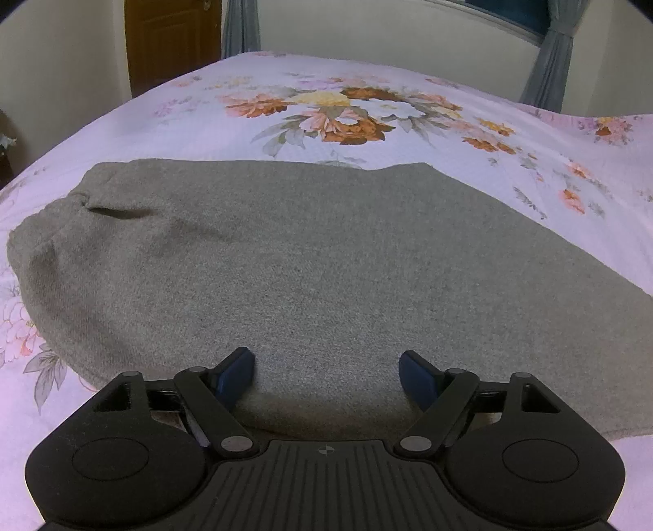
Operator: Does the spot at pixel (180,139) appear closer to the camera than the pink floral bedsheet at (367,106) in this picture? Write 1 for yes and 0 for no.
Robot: 1
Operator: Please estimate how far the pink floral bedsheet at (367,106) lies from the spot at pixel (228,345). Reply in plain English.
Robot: The segment joining the pink floral bedsheet at (367,106) and the spot at pixel (228,345) has a length of 46.4 cm.
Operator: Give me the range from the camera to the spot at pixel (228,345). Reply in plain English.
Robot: The spot at pixel (228,345) is at a depth of 14.8 cm.
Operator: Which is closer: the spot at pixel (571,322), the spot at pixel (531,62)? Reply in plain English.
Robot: Measured from the camera, the closer of the spot at pixel (571,322) and the spot at pixel (531,62) is the spot at pixel (571,322).
